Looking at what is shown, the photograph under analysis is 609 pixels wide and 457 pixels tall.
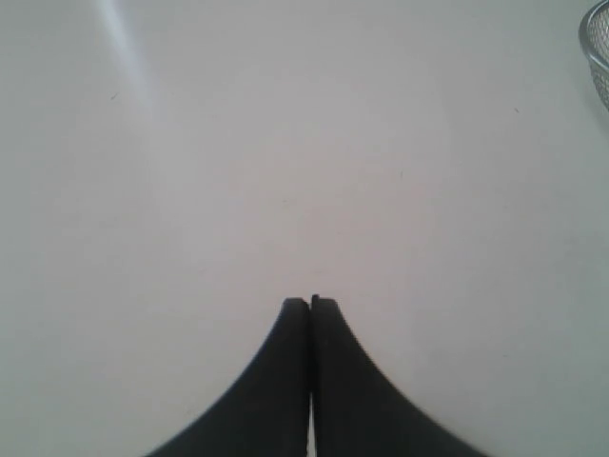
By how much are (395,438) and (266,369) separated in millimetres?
27

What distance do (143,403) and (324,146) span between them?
21.6 centimetres

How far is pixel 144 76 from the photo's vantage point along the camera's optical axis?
1.528 feet

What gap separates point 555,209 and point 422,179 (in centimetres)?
8.2

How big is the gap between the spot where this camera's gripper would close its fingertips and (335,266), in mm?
155

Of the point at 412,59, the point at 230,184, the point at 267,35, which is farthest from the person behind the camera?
the point at 267,35

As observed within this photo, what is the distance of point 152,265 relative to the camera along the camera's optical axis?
0.937ft

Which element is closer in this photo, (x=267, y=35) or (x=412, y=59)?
(x=412, y=59)

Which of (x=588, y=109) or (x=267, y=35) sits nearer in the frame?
(x=588, y=109)

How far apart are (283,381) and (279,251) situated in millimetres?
207

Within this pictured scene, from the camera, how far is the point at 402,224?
29.4 cm

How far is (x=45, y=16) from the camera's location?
1.961 feet

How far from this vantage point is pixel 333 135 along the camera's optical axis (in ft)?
1.212

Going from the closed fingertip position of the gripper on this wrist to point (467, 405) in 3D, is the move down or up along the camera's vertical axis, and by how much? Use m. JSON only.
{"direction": "down", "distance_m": 0.057}

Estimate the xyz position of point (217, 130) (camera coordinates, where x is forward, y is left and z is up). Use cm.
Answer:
(38.7, 7.1, 6.3)

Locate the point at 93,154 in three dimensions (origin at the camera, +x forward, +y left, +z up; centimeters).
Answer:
(37.6, 16.6, 4.2)

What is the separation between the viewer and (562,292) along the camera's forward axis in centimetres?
25.0

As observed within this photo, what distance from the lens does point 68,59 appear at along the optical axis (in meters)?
0.506

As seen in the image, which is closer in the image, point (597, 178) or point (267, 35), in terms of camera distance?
point (597, 178)

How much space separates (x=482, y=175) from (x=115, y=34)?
44.1 centimetres

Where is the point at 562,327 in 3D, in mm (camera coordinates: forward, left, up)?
(235, -129, -60)

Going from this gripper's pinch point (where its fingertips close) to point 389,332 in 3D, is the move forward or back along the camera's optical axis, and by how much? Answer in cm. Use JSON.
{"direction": "forward", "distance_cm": 12.1}

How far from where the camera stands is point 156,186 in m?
0.341

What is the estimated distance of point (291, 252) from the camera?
28.5 centimetres

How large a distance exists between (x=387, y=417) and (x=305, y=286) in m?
0.198

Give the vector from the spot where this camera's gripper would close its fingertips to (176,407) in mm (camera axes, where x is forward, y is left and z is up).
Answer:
(102, 61, -62)

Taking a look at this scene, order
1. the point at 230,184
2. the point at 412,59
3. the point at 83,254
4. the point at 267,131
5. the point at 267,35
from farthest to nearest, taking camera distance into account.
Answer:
1. the point at 267,35
2. the point at 412,59
3. the point at 267,131
4. the point at 230,184
5. the point at 83,254
